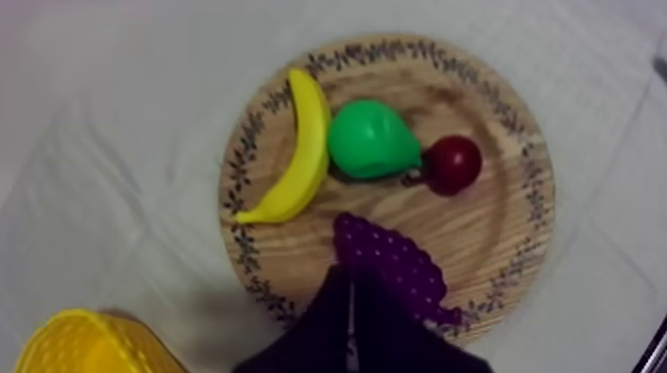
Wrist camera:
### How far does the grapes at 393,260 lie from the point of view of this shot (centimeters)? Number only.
33.0

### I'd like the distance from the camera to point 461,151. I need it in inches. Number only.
13.4

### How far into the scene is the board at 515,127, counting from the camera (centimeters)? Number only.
37.6

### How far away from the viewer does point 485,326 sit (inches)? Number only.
13.6

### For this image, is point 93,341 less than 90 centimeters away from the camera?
Yes.

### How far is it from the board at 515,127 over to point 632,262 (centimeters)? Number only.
19.7

